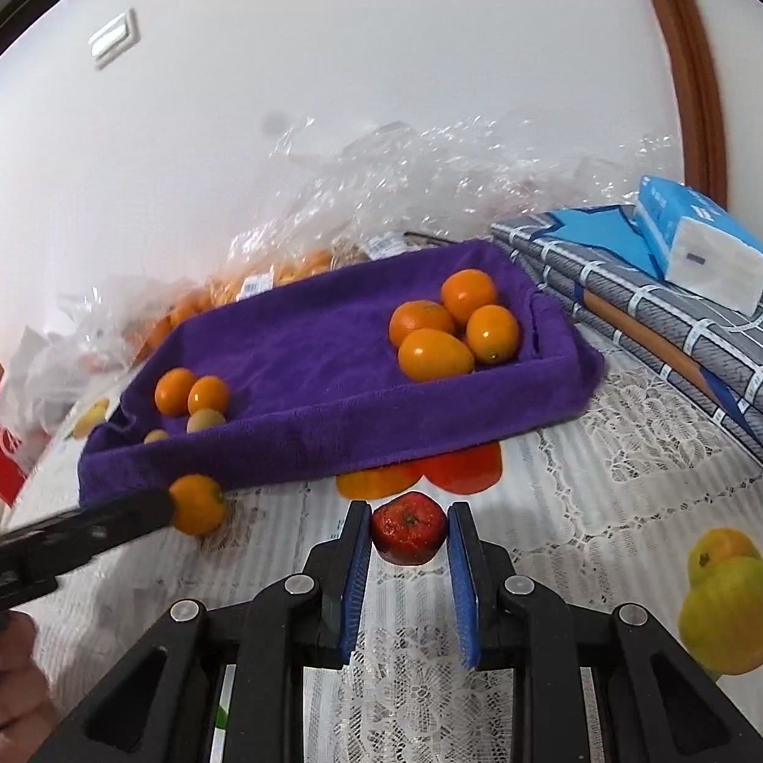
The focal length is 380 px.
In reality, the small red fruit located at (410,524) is 2.3 cm wide.
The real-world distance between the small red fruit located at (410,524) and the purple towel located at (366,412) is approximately 7.4 cm.
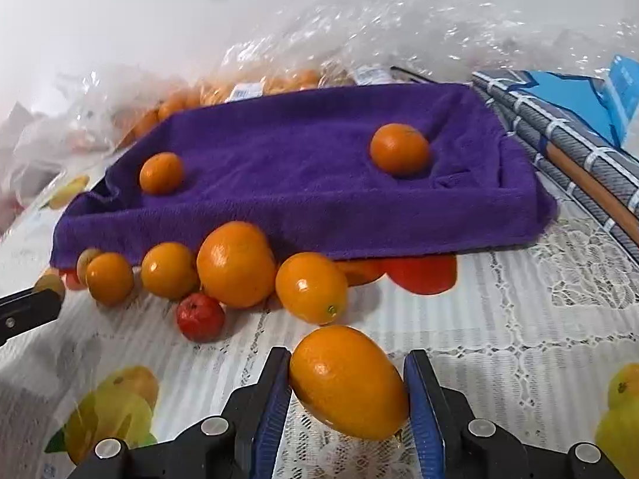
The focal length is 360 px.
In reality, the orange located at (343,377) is 2.9 cm wide.
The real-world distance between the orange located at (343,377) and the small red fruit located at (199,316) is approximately 9.4 cm.
